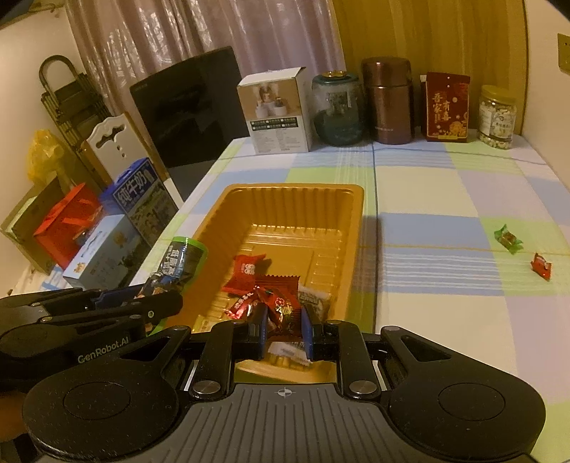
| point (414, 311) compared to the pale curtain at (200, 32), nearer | Point (414, 311) |
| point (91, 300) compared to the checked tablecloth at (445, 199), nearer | Point (91, 300) |
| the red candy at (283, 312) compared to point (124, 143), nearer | The red candy at (283, 312) |
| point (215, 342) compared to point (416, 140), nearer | Point (215, 342) |
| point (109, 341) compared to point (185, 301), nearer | Point (109, 341) |
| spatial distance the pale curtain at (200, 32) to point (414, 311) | 66.1 inches |
